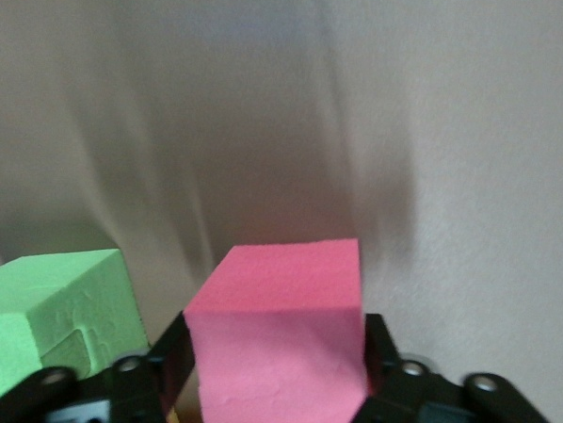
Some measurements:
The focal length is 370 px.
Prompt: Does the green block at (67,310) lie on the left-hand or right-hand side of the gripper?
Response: left

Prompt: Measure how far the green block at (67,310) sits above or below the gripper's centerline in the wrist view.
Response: up 1.9 centimeters

